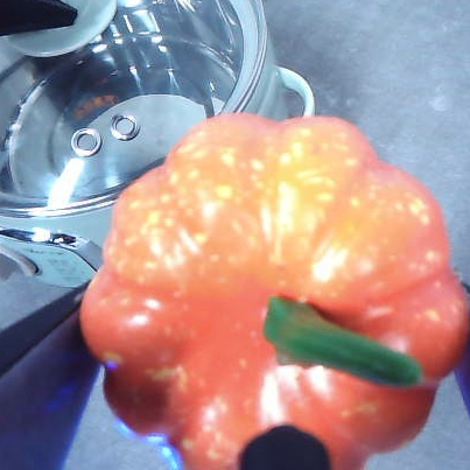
- You're looking through the wrist camera. How would you move to aim straight at the pumpkin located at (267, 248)?
- Left by 0.1 cm / up by 3.1 cm
- Say the move that gets the fingers lined up with the pot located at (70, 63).
- Left by 17.0 cm / up by 1.1 cm
- Determine the axial distance between the fingertips and the pot.
- 33.1 cm
